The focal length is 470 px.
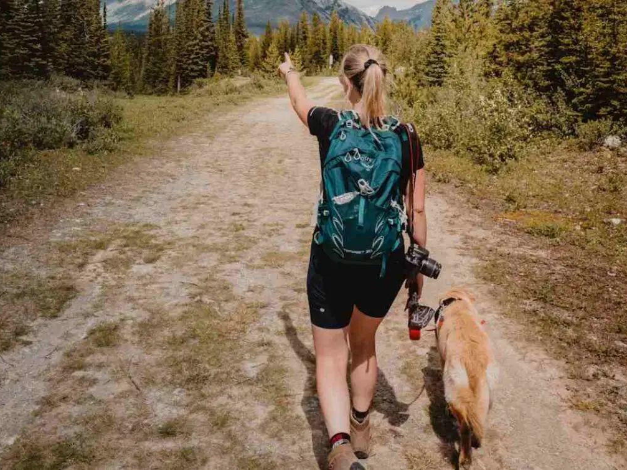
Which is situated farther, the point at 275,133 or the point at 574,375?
the point at 275,133

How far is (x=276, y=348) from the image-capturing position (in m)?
4.24

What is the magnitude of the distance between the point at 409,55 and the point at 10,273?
964 inches

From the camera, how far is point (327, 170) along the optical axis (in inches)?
86.9

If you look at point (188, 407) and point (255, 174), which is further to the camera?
point (255, 174)

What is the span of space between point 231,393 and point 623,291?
4.60 m

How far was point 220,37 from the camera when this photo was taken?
59.9 meters

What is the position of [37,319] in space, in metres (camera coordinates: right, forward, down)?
(-2.59, 4.43, 0.79)

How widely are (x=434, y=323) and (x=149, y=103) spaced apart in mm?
21207

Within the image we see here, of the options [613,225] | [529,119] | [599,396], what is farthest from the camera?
[529,119]

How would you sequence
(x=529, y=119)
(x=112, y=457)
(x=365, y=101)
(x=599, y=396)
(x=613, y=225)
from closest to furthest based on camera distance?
(x=365, y=101) → (x=112, y=457) → (x=599, y=396) → (x=613, y=225) → (x=529, y=119)

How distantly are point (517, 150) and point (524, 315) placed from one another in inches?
280

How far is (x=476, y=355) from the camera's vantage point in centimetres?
294

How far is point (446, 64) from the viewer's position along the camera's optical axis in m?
18.9

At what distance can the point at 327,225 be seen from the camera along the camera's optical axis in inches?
88.3

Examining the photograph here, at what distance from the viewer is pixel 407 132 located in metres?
2.30

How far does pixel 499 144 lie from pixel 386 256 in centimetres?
989

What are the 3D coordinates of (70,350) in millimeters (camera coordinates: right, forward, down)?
(-2077, 4018, 982)

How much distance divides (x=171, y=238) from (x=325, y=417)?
4.61 metres

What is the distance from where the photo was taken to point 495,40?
16.4 m

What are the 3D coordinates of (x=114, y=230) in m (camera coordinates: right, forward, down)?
(-2.83, 6.71, -0.07)

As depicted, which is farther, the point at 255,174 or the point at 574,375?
the point at 255,174

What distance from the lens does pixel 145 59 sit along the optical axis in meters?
70.3
